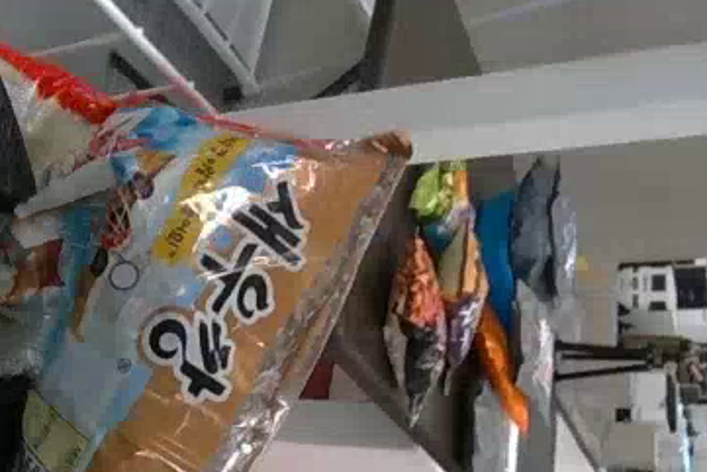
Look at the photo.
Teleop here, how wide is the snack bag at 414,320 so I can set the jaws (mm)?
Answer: That'd be about 85 millimeters.
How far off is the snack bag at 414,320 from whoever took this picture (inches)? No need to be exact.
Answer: The camera is 39 inches from the snack bag at 414,320.
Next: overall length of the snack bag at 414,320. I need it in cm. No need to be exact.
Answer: I'd put the snack bag at 414,320 at 26 centimeters.
